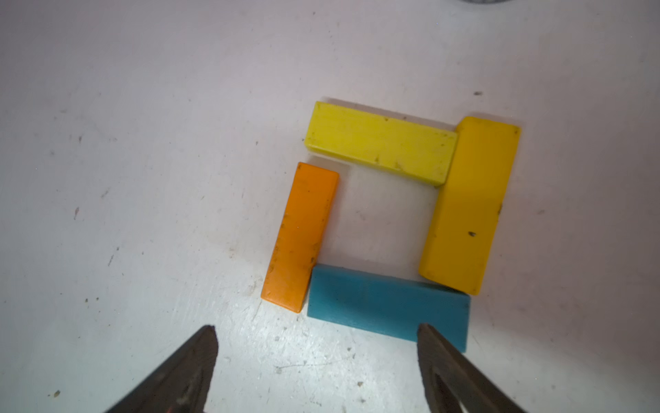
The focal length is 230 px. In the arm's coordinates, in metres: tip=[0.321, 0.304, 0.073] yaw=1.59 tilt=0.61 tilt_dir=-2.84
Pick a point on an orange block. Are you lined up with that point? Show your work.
Orange block: pixel (315, 181)
Where the gripper would land if lowered straight down: (338, 304)
Error right in the picture ≈ -0.016 m
Error up in the picture ≈ 0.071 m
Picture right, in the arm's axes = (cos(yaw), sin(yaw)) = (cos(1.59), sin(1.59)) = (-0.019, 1.000)
Picture up, in the arm's axes = (-sin(yaw), cos(yaw)) = (-1.000, -0.019)
Move = error right × picture right + error up × picture up = -0.016 × (-0.019, 1.000) + 0.071 × (-1.000, -0.019) = (-0.071, -0.017) m
New position = tip + move = (0.321, 0.304) + (-0.071, -0.017) = (0.250, 0.287) m
Distance to move = √((-0.071)² + (-0.017)²) = 0.073 m
Lined up (within 0.02 m)? 0.073 ≥ 0.02, so no
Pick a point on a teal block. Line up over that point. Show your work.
Teal block: pixel (367, 302)
Where the gripper would land if lowered straight down: (338, 304)
Error right in the picture ≈ 0.017 m
Error up in the picture ≈ 0.003 m
Picture right, in the arm's axes = (cos(yaw), sin(yaw)) = (cos(1.59), sin(1.59)) = (-0.019, 1.000)
Picture up, in the arm's axes = (-sin(yaw), cos(yaw)) = (-1.000, -0.019)
Move = error right × picture right + error up × picture up = 0.017 × (-0.019, 1.000) + 0.003 × (-1.000, -0.019) = (-0.003, 0.017) m
New position = tip + move = (0.321, 0.304) + (-0.003, 0.017) = (0.318, 0.321) m
Distance to move = √((-0.003)² + 0.017²) = 0.017 m
Lined up to begin with (within 0.02 m)? 0.017 < 0.02, so yes
